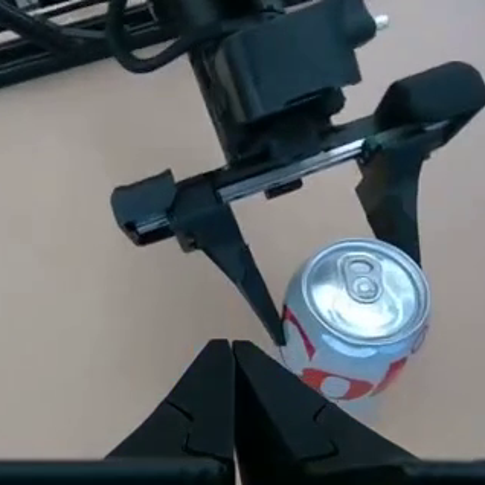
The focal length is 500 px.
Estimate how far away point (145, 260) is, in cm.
40.5
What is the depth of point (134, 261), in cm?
40.5
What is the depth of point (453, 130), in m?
0.231
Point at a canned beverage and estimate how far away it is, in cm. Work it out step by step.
Location: (356, 302)
Edges: (293, 278), (409, 354)
Span in the image = sqrt((409 - 293)^2 + (354 - 278)^2) = 139 px
True span: about 5.8 cm
Distance = focal length * true span / span in the image = 500 * 5.8 / 139 = 20.9 cm
